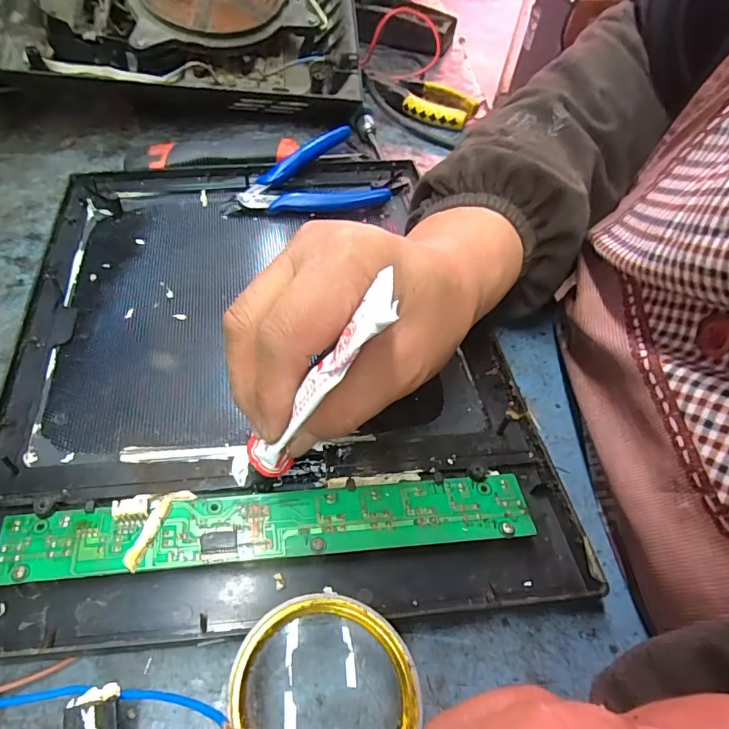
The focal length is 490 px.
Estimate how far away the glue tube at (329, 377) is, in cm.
19.8
